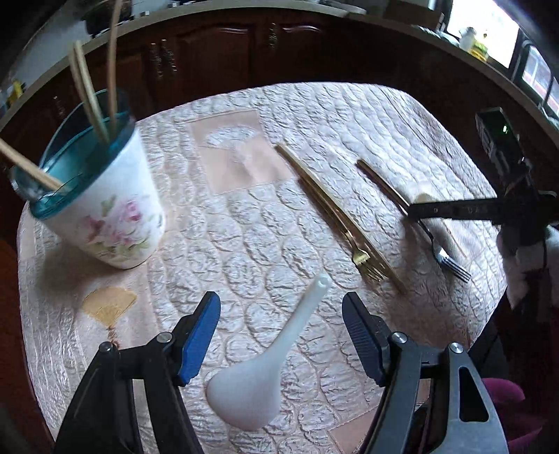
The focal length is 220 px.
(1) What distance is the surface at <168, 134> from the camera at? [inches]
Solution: 9.3
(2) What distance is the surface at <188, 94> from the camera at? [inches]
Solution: 24.6
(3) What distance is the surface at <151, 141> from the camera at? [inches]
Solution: 9.1
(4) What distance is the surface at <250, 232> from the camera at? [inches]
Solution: 7.9
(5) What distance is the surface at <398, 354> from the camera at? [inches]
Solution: 2.5
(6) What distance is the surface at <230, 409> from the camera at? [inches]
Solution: 4.7
